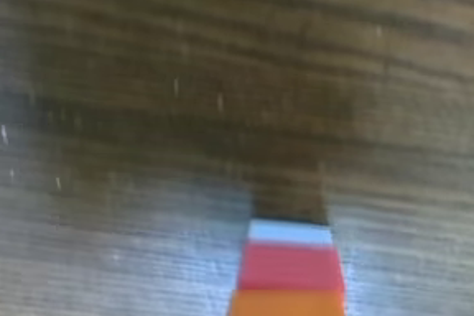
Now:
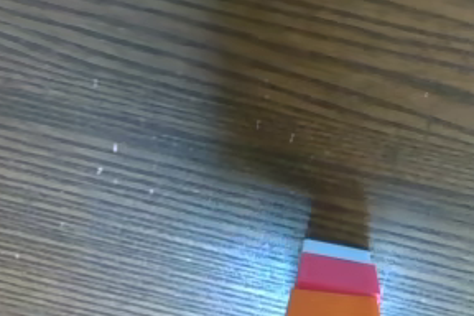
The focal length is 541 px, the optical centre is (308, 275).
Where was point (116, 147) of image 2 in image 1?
[4, 130]
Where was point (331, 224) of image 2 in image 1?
[281, 200]
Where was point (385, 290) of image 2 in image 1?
[353, 270]
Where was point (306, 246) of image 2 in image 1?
[254, 228]
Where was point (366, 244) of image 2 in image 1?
[325, 219]
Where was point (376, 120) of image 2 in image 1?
[321, 68]
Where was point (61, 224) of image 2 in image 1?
out of view
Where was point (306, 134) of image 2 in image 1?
[238, 92]
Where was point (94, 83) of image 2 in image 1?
out of view
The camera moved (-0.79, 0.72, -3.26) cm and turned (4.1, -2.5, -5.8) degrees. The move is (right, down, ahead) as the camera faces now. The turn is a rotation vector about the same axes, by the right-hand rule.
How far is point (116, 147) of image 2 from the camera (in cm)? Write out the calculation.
In image 1: (4, 130)
Lens distortion: small
With the camera's turn undone = (4, 130) rotated by (-4.1, 2.5, 5.8) degrees = (53, 146)
Shift in x = 53 - 116 = -63 px
Pixels from centre = 53 - 308 = -255 px
Depth = (focal length × move right - pixels from centre × move ahead) / shift = (541 × (-0.79) - (-255) × (-3.26)) / (-63) = (-427.39 - 831.3) / (-63) = -1258.69 / (-63) = 20.0 cm
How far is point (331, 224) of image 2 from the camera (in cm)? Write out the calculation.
In image 1: (281, 200)
Lens distortion: small
With the camera's turn undone = (281, 200) rotated by (-4.1, 2.5, 5.8) degrees = (310, 238)
Shift in x = 310 - 331 = -21 px
Pixels from centre = 310 - 308 = 2 px
Depth = (focal length × move right - pixels from centre × move ahead) / shift = (541 × (-0.79) - 2 × (-3.26)) / (-21) = (-427.39 - (-6.52)) / (-21) = -420.87 / (-21) = 20.0 cm
